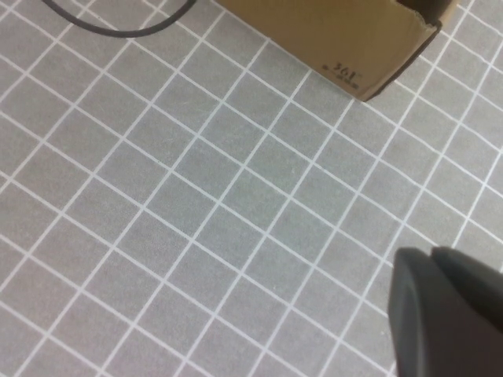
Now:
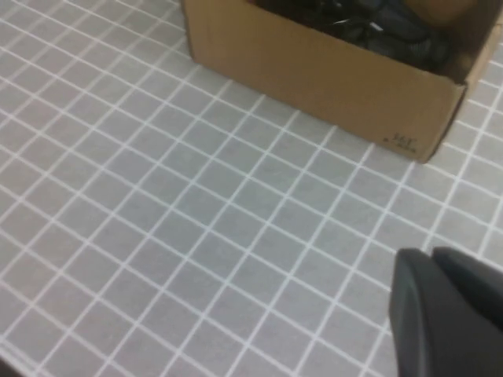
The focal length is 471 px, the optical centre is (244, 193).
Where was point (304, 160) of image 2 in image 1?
[225, 87]
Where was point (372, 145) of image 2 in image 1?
[308, 74]
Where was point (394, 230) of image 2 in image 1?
[319, 187]
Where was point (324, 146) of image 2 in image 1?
[252, 69]
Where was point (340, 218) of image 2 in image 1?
[261, 168]
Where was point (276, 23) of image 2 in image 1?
out of view
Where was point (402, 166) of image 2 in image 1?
[339, 106]
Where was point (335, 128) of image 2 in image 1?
[267, 43]
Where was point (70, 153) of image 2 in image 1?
out of view
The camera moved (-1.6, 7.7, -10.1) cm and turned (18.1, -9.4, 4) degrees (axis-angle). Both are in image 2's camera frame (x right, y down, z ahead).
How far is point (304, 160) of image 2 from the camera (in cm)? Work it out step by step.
Match in image 1: (225, 87)
Lens distortion: small
Corrected for the turn = (225, 87) rotated by (-18.1, 9.4, -4) degrees = (301, 237)
Disparity in y = 237 - 160 = 77 px
Pixels from centre = 237 - 193 = 44 px
Depth = (focal length × move down - pixels from centre × move ahead) / disparity = (471 × 7.7 - 44 × (-10.1)) / 77 = (3626.7 - (-444.4)) / 77 = 4071.1 / 77 = 52.9 cm
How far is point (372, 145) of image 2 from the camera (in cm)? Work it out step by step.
Match in image 1: (308, 74)
Lens distortion: small
Corrected for the turn = (308, 74) rotated by (-18.1, 9.4, -4) degrees = (383, 217)
Disparity in y = 217 - 145 = 72 px
Pixels from centre = 217 - 193 = 24 px
Depth = (focal length × move down - pixels from centre × move ahead) / disparity = (471 × 7.7 - 24 × (-10.1)) / 72 = (3626.7 - (-242.4)) / 72 = 3869.1 / 72 = 53.7 cm
